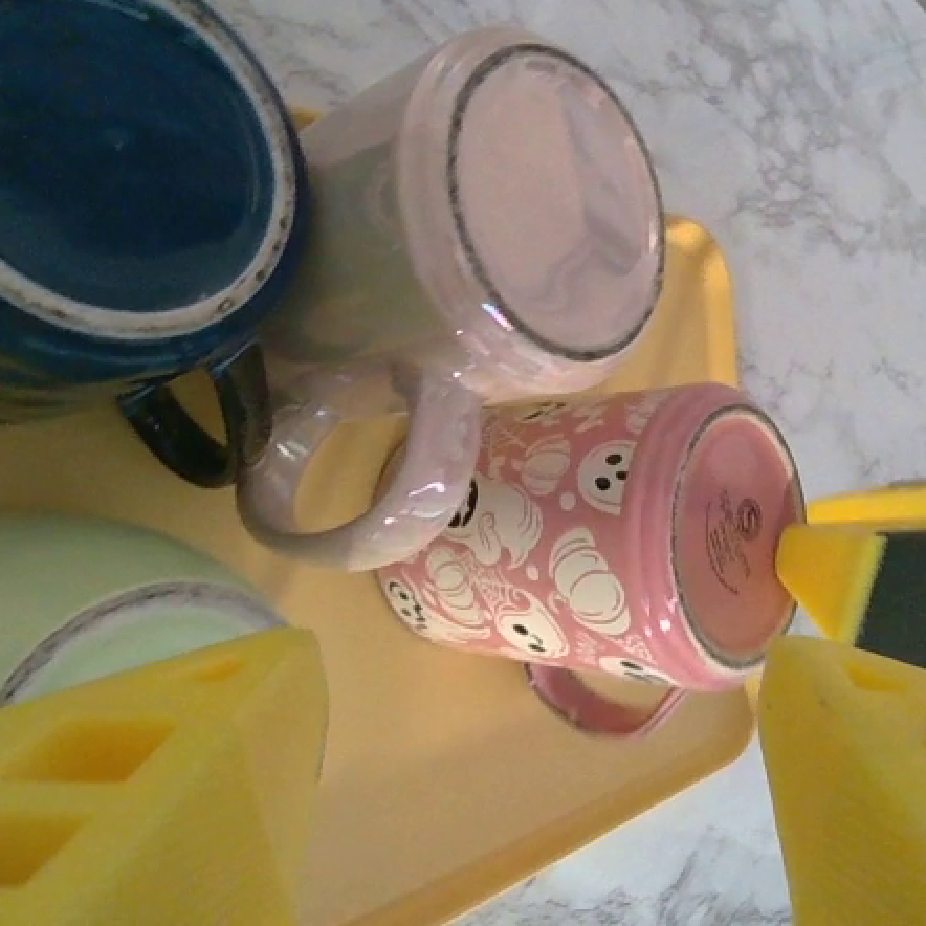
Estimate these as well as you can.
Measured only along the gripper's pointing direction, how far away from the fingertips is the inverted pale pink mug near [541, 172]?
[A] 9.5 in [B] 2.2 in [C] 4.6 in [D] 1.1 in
[C] 4.6 in
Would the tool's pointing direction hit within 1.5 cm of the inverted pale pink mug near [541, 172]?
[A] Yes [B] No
[B] No
